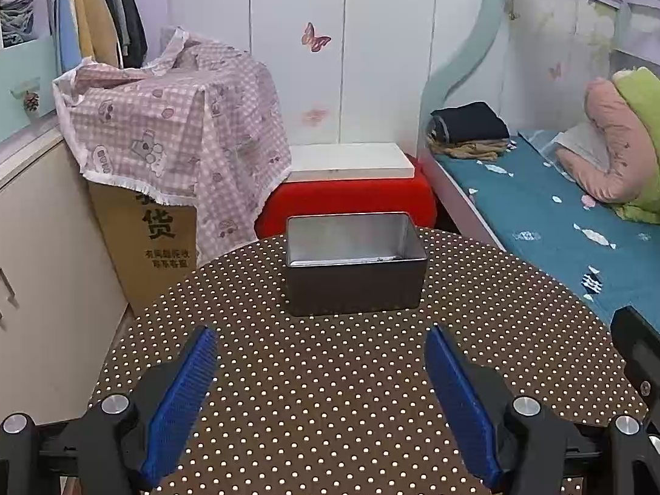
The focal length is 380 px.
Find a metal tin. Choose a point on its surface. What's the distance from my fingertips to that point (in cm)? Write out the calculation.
Where the fingertips would meet: at (322, 333), depth ≈ 13.1 cm
Metal tin: at (326, 279), depth ≈ 37.3 cm
Ahead = object depth − fingertip depth = 37.3 − 13.1 = 24.2 cm
Right of the fingertips ≈ 0.3 cm
Down from the fingertips ≈ 0.9 cm
Total distance = √(ahead² + right² + down²) = √(24.2² + 0.3² + 0.9²) = 24.2 cm
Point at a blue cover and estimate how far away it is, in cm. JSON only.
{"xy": [588, 252], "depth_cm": 95.6}
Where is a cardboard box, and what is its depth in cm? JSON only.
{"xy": [150, 241], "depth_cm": 111.2}
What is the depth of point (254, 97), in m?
1.25
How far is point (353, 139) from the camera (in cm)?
175.8
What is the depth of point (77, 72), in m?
0.81
